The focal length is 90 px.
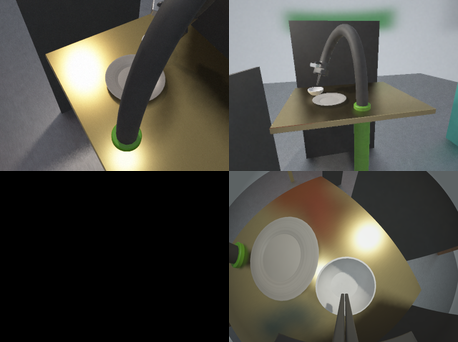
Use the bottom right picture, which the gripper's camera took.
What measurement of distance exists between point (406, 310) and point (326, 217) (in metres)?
0.36

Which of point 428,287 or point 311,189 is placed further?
point 428,287

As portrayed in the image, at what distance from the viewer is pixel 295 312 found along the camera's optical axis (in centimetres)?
16.0

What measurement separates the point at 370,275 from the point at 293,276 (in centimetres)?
16.3

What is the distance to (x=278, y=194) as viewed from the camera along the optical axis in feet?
3.97

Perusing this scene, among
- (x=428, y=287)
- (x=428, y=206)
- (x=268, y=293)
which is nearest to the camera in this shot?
(x=268, y=293)

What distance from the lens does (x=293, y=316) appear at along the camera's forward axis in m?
0.16

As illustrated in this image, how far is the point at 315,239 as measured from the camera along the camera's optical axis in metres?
0.18

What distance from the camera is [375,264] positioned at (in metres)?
0.21

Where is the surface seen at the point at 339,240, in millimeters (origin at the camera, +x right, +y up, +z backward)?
(-9, 36, -208)

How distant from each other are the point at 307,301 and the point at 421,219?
51.7 centimetres

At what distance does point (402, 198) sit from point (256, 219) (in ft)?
1.97

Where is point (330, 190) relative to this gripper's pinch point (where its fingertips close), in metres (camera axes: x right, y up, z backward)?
(-0.045, 0.283, -0.119)

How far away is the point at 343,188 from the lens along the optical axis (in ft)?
4.55

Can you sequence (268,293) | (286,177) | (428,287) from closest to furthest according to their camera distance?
(268,293)
(428,287)
(286,177)

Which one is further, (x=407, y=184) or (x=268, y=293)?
(x=407, y=184)

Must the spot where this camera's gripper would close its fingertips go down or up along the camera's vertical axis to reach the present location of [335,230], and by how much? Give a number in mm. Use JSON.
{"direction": "up", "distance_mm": 121}

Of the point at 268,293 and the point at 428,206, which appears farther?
the point at 428,206

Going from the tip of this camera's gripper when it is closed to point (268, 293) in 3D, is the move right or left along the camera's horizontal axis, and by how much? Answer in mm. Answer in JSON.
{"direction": "left", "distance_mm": 176}

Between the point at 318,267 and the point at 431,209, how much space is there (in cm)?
46.2

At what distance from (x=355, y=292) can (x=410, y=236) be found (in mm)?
436

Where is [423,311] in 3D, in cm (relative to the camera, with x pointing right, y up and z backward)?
(36.0, -25.0, -23.4)

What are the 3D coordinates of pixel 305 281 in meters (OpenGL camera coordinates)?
(-0.077, -0.050, -0.166)

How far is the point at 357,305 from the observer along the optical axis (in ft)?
0.52

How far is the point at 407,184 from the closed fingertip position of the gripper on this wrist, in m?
0.45

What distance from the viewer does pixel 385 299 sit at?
7.58 inches

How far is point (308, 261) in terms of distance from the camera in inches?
7.00
